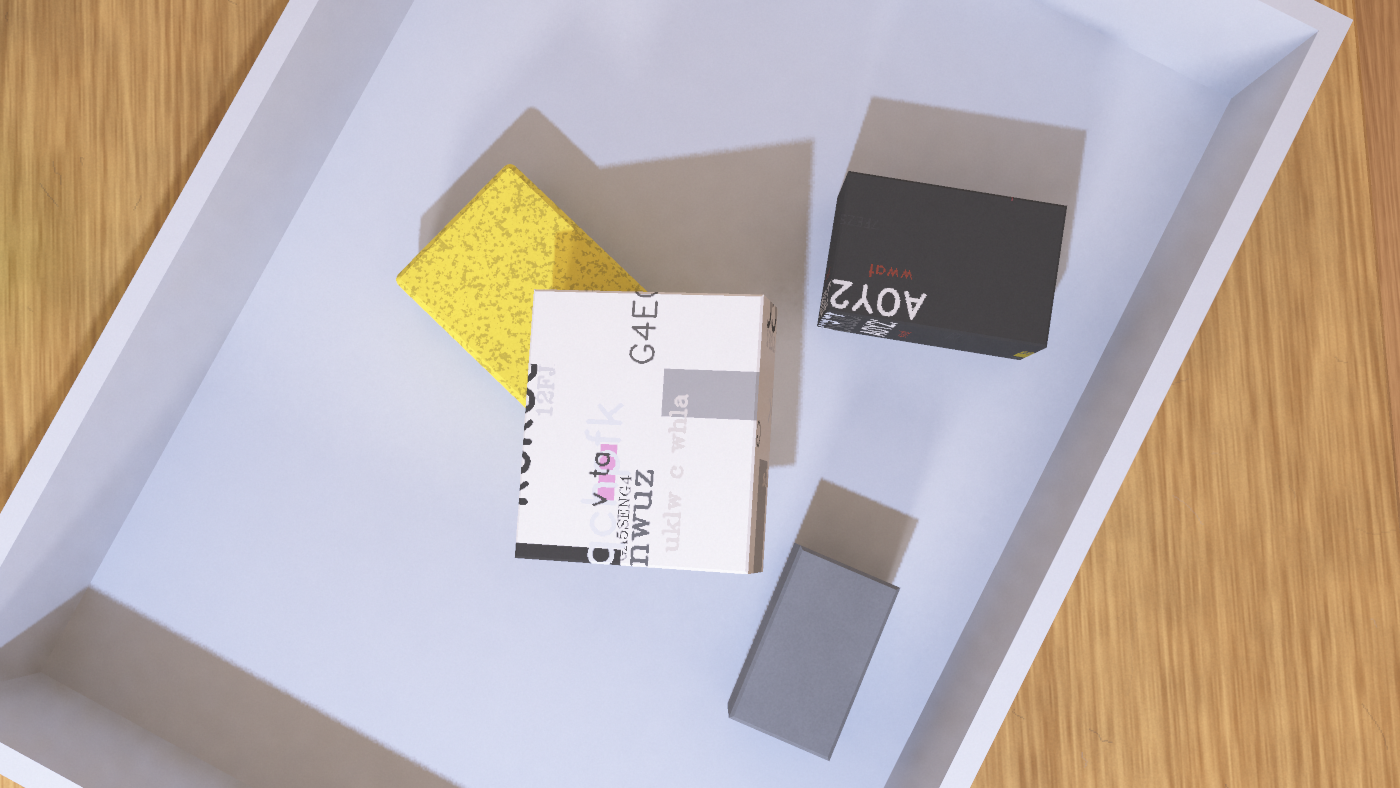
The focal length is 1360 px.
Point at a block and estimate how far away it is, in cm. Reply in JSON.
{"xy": [811, 651], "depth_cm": 45.0}
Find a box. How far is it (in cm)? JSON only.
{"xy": [942, 266], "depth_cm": 45.4}
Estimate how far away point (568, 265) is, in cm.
46.2
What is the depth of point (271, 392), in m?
0.493
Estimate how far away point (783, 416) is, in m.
0.491
